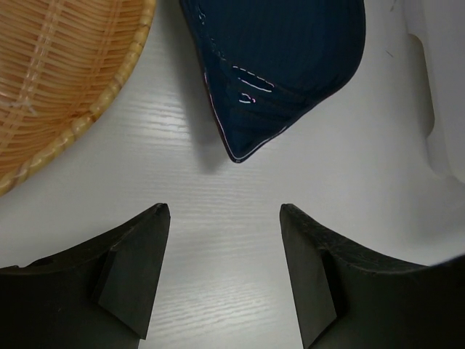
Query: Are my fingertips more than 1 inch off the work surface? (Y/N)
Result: Y
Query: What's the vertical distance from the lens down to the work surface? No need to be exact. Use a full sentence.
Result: The lens's height over the work surface is 8 inches.
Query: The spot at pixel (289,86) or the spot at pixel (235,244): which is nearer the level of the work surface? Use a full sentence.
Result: Of the spot at pixel (289,86) and the spot at pixel (235,244), the spot at pixel (235,244) is lower.
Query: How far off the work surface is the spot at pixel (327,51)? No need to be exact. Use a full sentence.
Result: Relative to the work surface, the height of the spot at pixel (327,51) is 1 inch.
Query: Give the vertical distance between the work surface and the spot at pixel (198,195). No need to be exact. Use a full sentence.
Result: Measured up from the work surface, the spot at pixel (198,195) is at 0 inches.
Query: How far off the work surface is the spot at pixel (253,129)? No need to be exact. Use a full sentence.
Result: The spot at pixel (253,129) is 1 inch above the work surface.
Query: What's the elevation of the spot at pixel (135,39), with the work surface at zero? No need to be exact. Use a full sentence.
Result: Relative to the work surface, the height of the spot at pixel (135,39) is 1 inch.
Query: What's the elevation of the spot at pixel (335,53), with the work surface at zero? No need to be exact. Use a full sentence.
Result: Relative to the work surface, the height of the spot at pixel (335,53) is 1 inch.
